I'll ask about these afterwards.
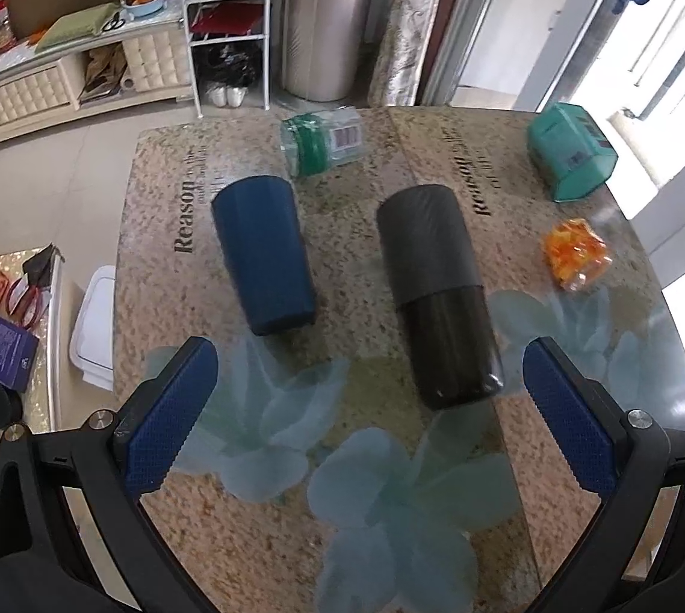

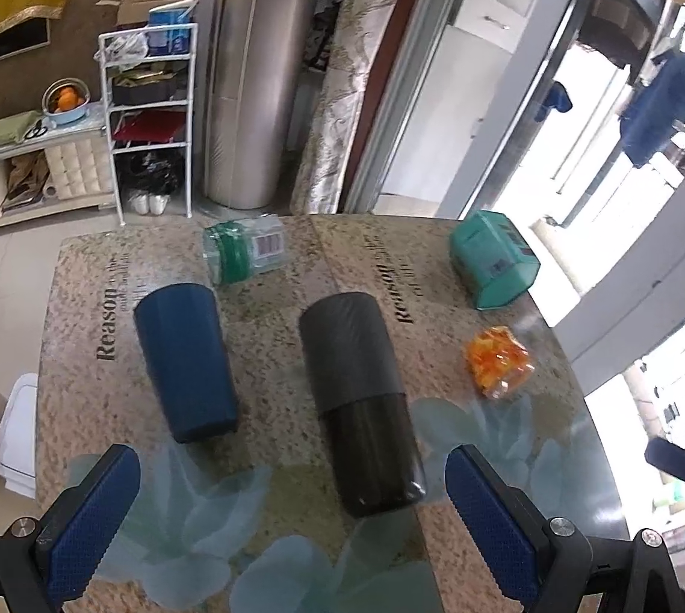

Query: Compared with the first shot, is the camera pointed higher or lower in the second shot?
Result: Higher.
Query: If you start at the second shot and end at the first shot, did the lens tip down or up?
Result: Down.
